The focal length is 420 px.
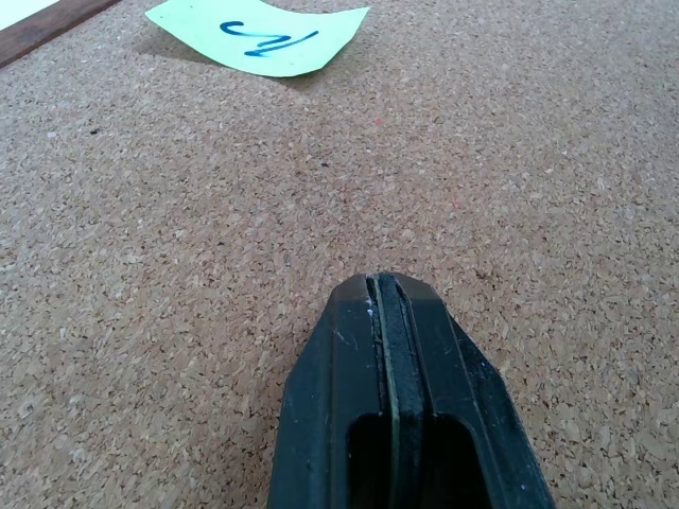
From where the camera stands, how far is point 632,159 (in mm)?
142

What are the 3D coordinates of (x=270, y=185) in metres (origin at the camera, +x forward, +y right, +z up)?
(0.128, -0.021, 0.022)

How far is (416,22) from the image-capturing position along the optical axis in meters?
0.19

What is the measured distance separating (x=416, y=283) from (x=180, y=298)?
2.31 inches

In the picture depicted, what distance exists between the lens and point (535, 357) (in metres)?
0.10

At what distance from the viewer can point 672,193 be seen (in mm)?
133

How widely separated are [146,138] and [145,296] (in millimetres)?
62

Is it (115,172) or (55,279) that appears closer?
(55,279)

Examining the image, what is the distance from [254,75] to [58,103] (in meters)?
0.07

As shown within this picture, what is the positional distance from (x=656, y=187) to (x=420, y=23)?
0.12m

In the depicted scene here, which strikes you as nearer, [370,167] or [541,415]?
[541,415]

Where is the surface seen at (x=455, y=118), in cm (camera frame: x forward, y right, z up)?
(15.1, 4.2, 5.0)

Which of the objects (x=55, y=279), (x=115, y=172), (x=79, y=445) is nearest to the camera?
(x=79, y=445)

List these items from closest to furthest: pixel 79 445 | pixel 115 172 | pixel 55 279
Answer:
1. pixel 79 445
2. pixel 55 279
3. pixel 115 172

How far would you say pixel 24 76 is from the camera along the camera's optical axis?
0.508ft

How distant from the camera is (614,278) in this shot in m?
0.11

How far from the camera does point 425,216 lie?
0.405ft

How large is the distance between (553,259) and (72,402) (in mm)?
125

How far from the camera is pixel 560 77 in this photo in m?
0.17

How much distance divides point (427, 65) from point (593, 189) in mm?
82

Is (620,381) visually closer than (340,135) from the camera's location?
Yes

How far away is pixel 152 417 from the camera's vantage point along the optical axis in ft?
0.29

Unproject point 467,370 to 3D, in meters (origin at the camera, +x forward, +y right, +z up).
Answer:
(0.065, 0.020, -0.018)
